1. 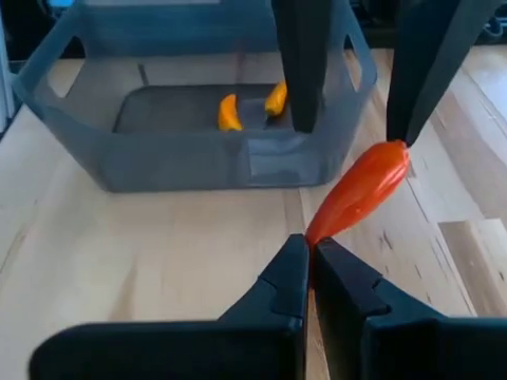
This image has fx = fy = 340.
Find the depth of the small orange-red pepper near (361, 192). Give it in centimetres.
10.2

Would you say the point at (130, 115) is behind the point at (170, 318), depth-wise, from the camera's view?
yes

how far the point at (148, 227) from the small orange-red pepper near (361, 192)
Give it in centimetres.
16.0

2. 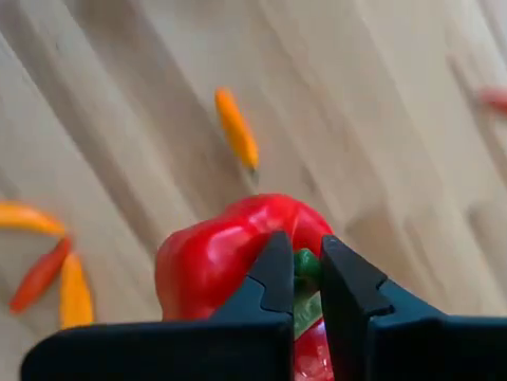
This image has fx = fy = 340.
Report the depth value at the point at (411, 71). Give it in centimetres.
25.0

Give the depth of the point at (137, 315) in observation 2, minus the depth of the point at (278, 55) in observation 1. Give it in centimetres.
-6.4

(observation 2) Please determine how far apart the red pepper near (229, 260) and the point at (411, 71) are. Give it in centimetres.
22.4

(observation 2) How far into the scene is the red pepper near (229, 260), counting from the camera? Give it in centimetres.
10.3

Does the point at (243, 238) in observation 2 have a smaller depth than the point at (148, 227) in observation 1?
yes

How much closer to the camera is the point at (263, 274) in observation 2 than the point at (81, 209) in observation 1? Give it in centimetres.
16.1

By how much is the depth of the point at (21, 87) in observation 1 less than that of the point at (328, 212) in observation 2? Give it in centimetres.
7.0

